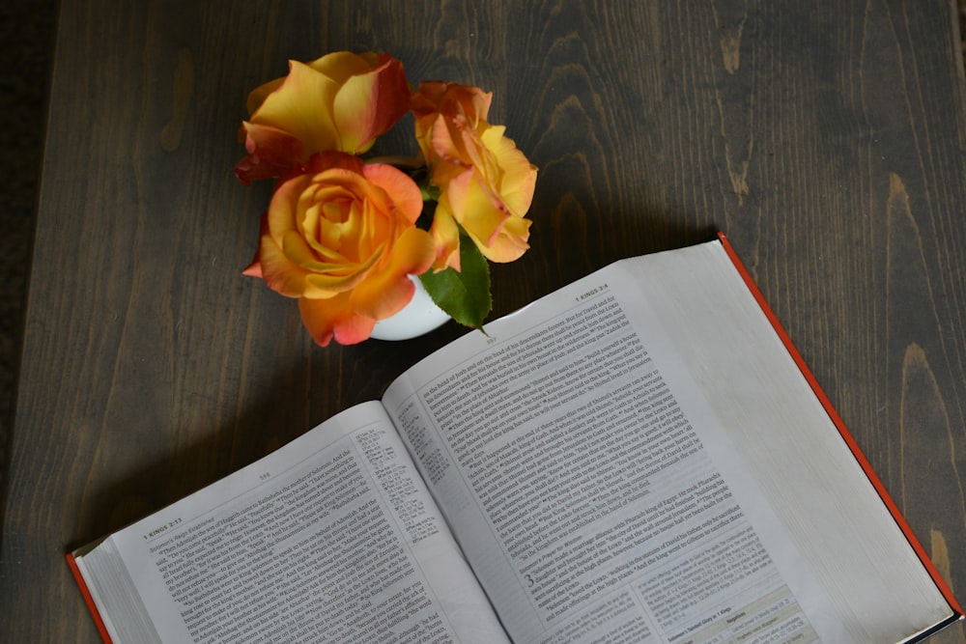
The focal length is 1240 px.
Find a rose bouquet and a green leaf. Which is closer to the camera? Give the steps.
Rose bouquet: pixel (380, 199), depth ≈ 57.8 cm
Green leaf: pixel (463, 286), depth ≈ 64.2 cm
Compare the depths: 57.8 < 64.2
Closer: rose bouquet
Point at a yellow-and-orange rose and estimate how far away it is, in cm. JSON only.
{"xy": [344, 244], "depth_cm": 58.1}
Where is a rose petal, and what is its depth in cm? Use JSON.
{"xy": [370, 104], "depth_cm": 60.7}
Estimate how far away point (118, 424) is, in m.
0.760
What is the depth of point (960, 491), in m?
0.749
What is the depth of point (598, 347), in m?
0.752
